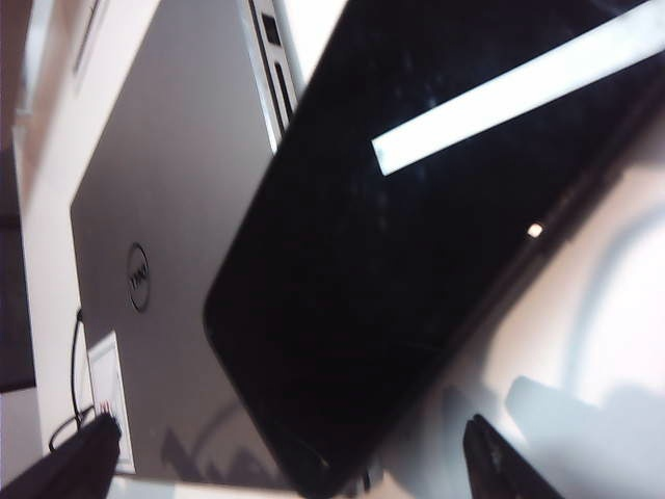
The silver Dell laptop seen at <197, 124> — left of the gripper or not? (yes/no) Yes
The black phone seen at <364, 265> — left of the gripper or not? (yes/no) No
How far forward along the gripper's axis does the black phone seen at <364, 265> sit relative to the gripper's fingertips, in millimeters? Around 40 mm forward.
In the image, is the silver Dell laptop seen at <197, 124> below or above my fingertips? In the image, the silver Dell laptop seen at <197, 124> is above the fingertips.
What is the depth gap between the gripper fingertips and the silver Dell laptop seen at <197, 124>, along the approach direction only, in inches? 5.6 in along the approach axis.
